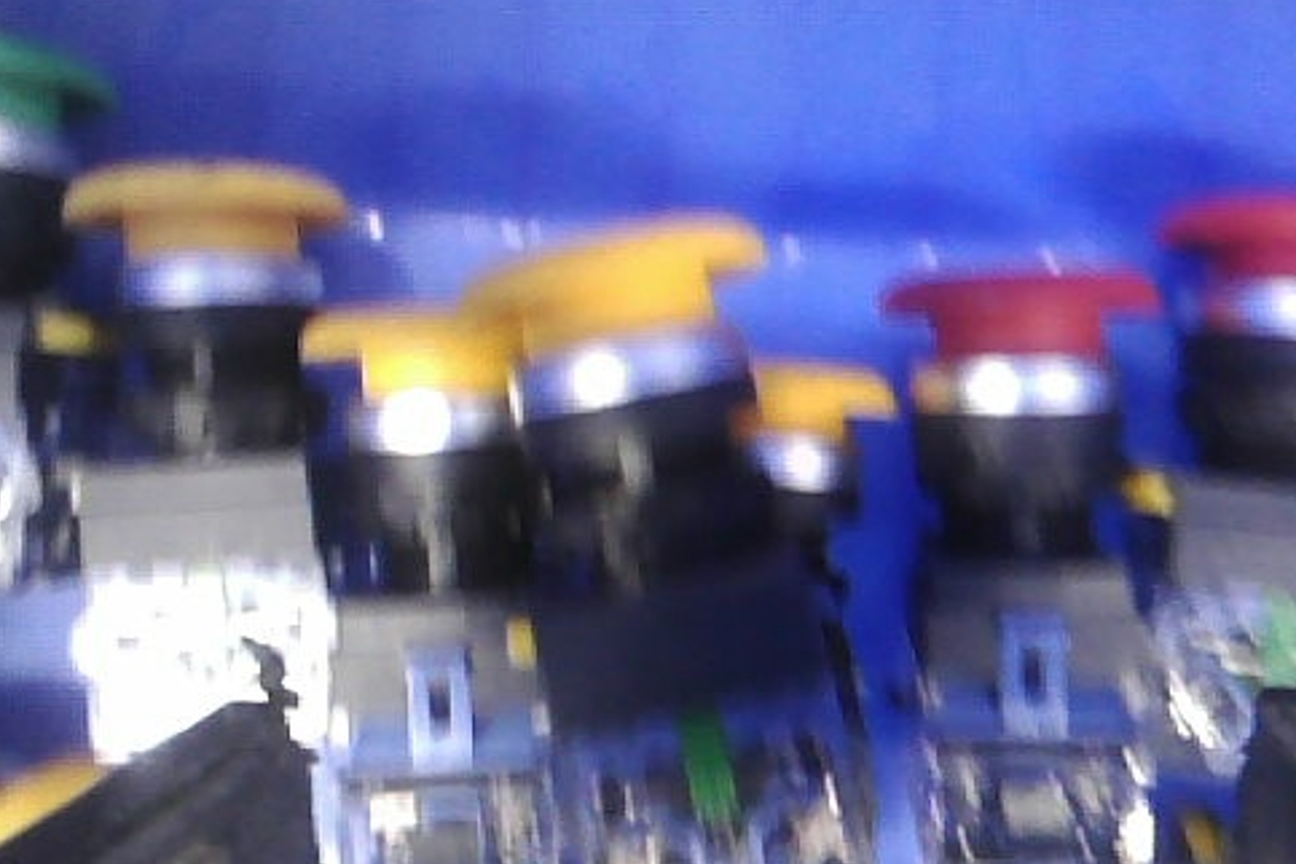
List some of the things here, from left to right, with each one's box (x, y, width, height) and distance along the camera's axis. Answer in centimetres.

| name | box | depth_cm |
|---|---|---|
| yellow push button switch | [64, 158, 285, 102] | 17.9 |
| yellow push button switch | [303, 306, 218, 94] | 17.6 |
| yellow push button switch | [464, 215, 301, 142] | 15.1 |
| yellow push button switch | [754, 360, 142, 83] | 17.8 |

